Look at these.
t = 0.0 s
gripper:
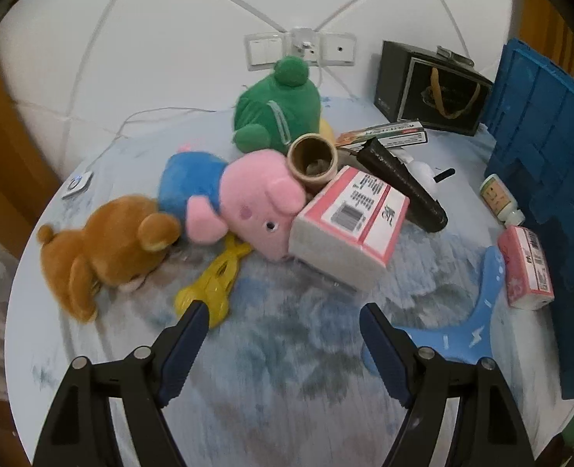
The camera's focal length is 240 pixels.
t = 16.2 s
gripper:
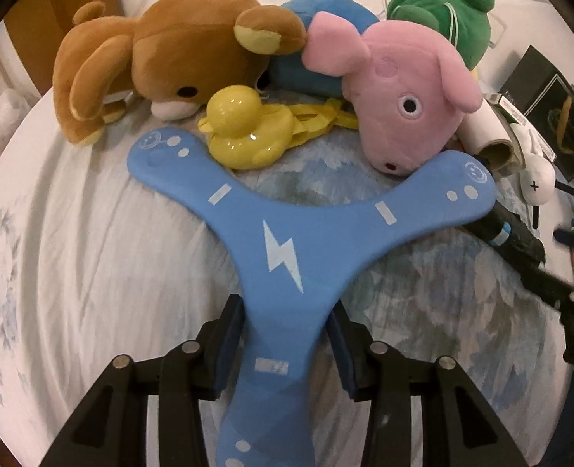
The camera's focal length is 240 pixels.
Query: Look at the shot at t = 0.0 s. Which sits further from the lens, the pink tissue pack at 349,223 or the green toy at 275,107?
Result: The green toy, I'd say.
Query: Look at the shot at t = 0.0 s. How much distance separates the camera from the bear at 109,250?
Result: I'd estimate 0.20 meters.
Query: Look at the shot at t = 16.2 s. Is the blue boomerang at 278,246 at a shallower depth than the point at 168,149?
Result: Yes
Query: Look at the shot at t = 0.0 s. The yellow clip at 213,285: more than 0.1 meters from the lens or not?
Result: Yes
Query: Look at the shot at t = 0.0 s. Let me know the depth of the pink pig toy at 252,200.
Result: 0.23 meters, roughly.
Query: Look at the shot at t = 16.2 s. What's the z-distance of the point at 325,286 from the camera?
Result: 0.10 meters from the camera.
